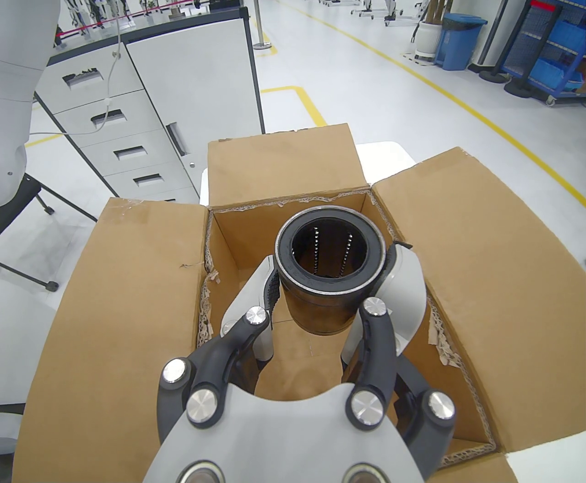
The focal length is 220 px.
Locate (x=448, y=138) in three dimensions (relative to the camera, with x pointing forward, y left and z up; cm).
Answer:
(177.3, -129.4, 81.7)

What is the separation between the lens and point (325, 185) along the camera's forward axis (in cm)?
32.5

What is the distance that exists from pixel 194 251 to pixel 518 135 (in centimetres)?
268.7

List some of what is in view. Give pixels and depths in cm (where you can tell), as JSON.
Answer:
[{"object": "open cardboard box", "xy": [458, 238], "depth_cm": 22.7}, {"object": "black linear bearing", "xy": [320, 311]}]

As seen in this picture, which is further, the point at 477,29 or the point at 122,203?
the point at 477,29

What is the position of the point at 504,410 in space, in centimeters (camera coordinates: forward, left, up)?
(15.3, -15.9, -12.7)

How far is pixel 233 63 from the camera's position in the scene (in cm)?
72.0

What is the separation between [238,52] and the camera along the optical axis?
0.701 meters

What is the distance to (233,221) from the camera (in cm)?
33.4

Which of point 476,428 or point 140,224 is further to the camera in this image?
point 140,224

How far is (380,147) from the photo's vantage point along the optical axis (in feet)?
2.241

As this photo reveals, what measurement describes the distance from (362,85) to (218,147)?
2.708 metres

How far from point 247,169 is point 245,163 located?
0.038 feet

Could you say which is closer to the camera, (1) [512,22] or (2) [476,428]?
(2) [476,428]

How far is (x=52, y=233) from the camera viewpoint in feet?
4.445

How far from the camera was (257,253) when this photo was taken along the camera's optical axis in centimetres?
40.2

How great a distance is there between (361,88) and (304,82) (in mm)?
653

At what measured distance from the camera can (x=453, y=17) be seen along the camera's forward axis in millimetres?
2221
